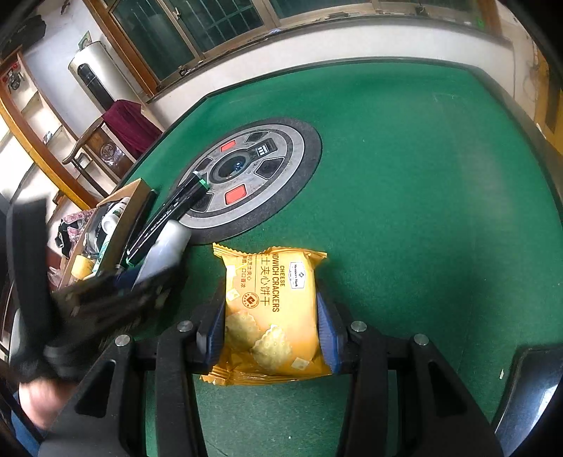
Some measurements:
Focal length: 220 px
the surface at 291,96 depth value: 0.330 metres
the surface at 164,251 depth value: 0.175 metres
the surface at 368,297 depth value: 0.115 metres
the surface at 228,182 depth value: 0.239 metres
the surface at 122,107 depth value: 0.793 metres
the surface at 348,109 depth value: 0.239 metres
